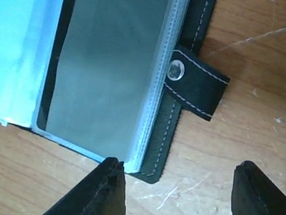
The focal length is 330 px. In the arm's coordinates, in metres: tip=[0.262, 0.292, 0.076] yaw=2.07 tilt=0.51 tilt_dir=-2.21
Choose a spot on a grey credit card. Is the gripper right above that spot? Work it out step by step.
Grey credit card: pixel (107, 60)
Going straight down, the gripper lands at: (213, 125)
Gap right in the picture ≈ -0.049 m
Gap up in the picture ≈ 0.032 m
Picture right, in the arm's axes = (cos(yaw), sin(yaw)) = (cos(2.07), sin(2.07)) = (-0.479, 0.878)
Picture up, in the arm's axes = (-sin(yaw), cos(yaw)) = (-0.878, -0.479)
Move = gap right * picture right + gap up * picture up = -0.049 * (-0.479, 0.878) + 0.032 * (-0.878, -0.479) = (-0.005, -0.058) m
New position = tip + move = (0.262, 0.292) + (-0.005, -0.058) = (0.257, 0.234) m
Distance to move = sqrt((-0.005)^2 + (-0.058)^2) = 0.058 m
Lined up (within 0.02 m)? 0.058 >= 0.02, so no
